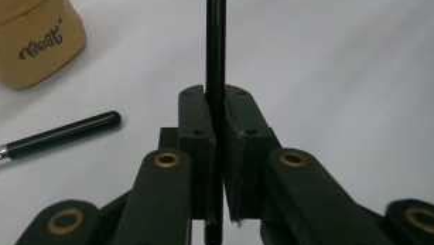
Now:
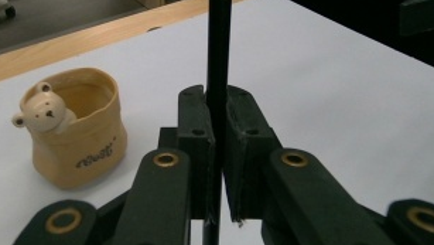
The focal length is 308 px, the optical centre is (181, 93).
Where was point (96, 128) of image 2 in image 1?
[27, 4]
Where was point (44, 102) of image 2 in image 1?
out of view
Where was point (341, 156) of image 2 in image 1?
[344, 9]
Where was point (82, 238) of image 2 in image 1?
on the gripper
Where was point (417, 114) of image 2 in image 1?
out of view
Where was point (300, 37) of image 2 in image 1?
out of view
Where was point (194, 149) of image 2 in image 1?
on the gripper
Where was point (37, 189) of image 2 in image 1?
out of view
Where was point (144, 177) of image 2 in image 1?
on the gripper
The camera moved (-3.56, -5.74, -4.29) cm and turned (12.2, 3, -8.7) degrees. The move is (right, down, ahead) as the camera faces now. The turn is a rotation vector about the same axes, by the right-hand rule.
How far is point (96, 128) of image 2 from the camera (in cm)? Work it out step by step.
Match in image 1: (27, 4)
Lens distortion: small
Corrected for the turn = (27, 4) rotated by (-12.2, -3, 8.7) degrees = (24, 48)
Shift in y = 48 - 128 = -80 px
Pixels from centre = 48 - 93 = -45 px
Depth = (focal length * move down - pixels from centre * move ahead) / shift = (308 * (-5.74) - (-45) * (-4.29)) / (-80) = (-1767.92 - 193.05) / (-80) = -1960.97 / (-80) = 24.5 cm
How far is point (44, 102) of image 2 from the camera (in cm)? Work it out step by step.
Match in image 1: out of view, so can't triangulate
Depth ~ 20.8 cm
